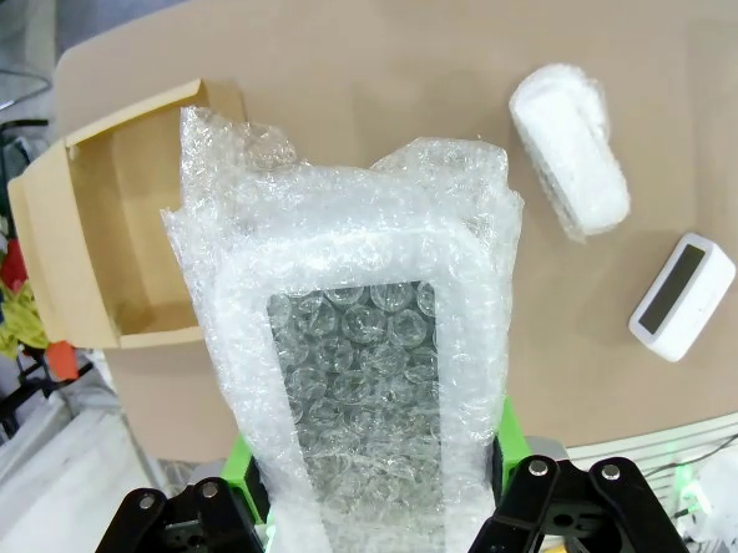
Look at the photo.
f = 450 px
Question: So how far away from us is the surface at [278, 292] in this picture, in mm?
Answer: Approximately 98 millimetres.

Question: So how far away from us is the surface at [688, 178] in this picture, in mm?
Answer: Approximately 421 millimetres.

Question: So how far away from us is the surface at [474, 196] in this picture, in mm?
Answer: Approximately 105 millimetres.

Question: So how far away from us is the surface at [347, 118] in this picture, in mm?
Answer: Approximately 450 millimetres.

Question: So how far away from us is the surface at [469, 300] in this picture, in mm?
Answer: Approximately 98 millimetres.

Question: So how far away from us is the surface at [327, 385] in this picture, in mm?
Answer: Approximately 106 millimetres.

